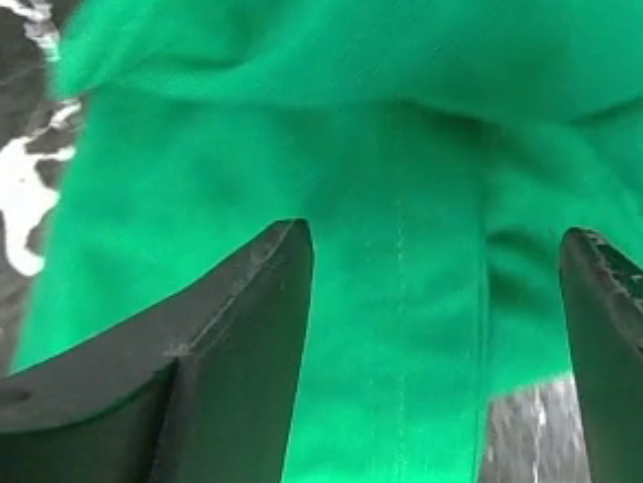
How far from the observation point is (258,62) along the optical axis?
0.436 feet

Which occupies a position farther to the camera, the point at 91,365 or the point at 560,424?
the point at 560,424

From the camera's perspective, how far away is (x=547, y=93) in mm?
136

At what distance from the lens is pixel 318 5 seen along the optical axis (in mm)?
128

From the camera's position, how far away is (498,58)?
133mm

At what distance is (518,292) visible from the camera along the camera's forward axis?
164mm

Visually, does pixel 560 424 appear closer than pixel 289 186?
No

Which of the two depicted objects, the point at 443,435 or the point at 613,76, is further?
the point at 443,435

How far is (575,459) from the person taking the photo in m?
0.189

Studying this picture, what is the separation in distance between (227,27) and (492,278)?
69 mm

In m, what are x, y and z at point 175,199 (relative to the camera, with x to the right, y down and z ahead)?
(-0.025, -0.008, 0.157)

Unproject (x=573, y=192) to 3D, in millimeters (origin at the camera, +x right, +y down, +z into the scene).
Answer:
(47, -9, 155)

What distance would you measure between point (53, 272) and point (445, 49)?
0.084 meters

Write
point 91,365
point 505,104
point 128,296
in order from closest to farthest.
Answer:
point 91,365 < point 505,104 < point 128,296

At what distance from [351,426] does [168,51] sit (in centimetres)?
8.2

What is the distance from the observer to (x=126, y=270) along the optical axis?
0.529ft

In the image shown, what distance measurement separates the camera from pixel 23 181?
7.43 inches

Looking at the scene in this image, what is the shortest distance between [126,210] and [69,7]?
5.0cm

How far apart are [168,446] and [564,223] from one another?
0.099m

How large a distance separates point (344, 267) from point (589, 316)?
0.050 m

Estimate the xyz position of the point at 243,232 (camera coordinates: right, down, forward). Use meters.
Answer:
(-0.013, -0.002, 0.157)

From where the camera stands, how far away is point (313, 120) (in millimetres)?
150

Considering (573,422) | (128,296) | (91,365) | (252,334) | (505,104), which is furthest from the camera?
(573,422)
